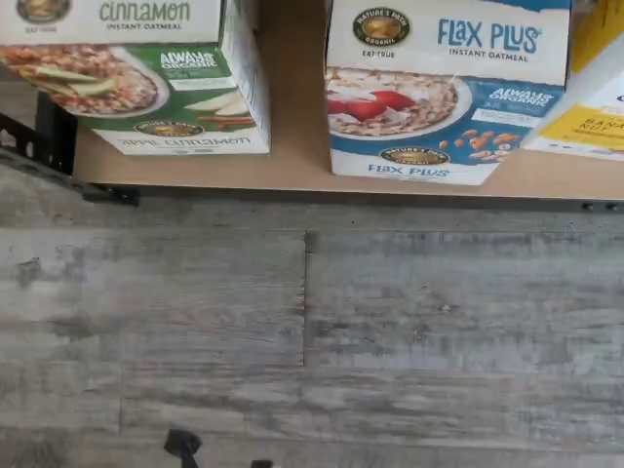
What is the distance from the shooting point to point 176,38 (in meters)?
0.312

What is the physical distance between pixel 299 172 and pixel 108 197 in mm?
189

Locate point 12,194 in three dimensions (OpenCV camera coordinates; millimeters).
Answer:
(-314, -51, 604)

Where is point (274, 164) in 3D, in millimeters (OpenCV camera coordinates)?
(-40, -70, 511)

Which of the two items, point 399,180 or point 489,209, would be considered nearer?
point 399,180

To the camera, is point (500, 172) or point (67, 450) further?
point (67, 450)

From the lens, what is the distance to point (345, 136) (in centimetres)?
39.5

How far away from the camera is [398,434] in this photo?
56.2 centimetres

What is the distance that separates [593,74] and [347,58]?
15.6 cm

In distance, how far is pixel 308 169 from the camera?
50.9cm

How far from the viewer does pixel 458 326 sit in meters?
0.567

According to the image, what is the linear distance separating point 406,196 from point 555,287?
167mm

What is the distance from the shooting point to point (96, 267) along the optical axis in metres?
0.593

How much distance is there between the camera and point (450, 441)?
55.9 centimetres

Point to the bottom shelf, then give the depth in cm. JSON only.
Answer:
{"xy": [292, 166], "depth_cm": 51.0}

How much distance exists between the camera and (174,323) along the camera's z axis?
1.916ft

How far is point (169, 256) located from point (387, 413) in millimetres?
264
